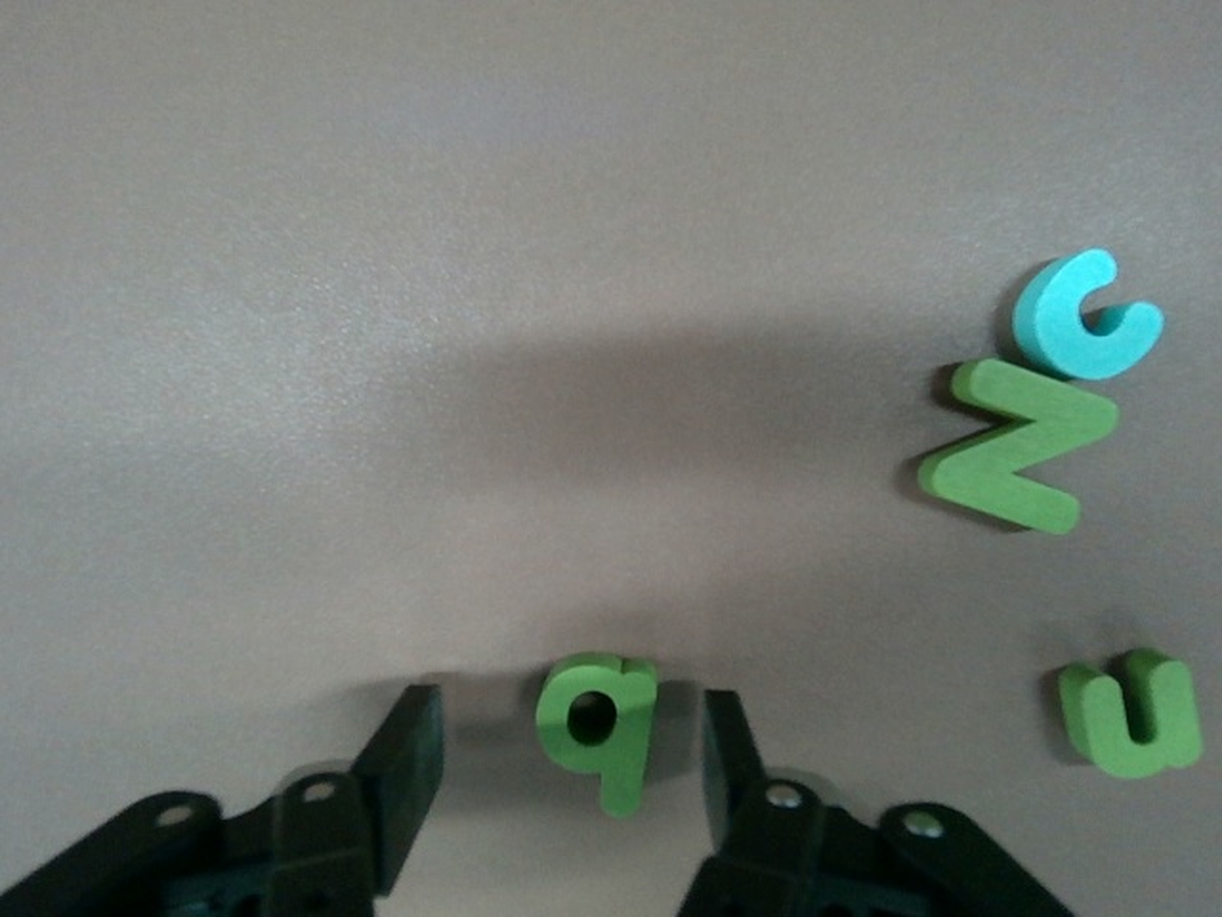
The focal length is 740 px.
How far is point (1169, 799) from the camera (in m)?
0.167
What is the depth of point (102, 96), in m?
0.143
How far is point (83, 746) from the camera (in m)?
0.158
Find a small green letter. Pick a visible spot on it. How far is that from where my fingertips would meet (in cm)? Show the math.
Where the fingertips would meet: at (570, 746), depth ≈ 16.4 cm
Small green letter: at (600, 696), depth ≈ 16.1 cm
Ahead = object depth - fingertip depth = 16.1 - 16.4 = -0.3 cm
Right of the fingertips ≈ 0.7 cm
Down from the fingertips ≈ -1.2 cm
Straight-line distance = √(ahead² + right² + down²) = √((-0.3)² + 0.7² + (-1.2)²) = 1.4 cm
